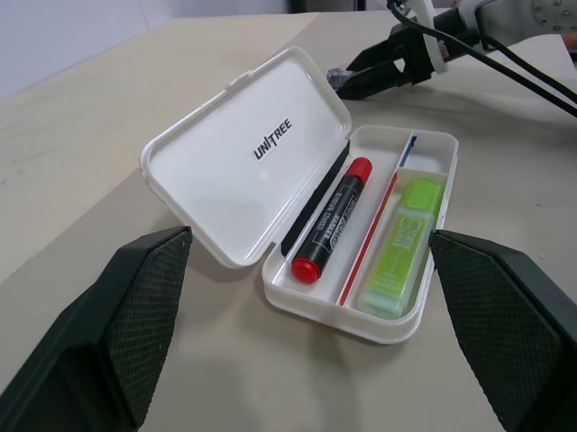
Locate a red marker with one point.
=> x=333, y=220
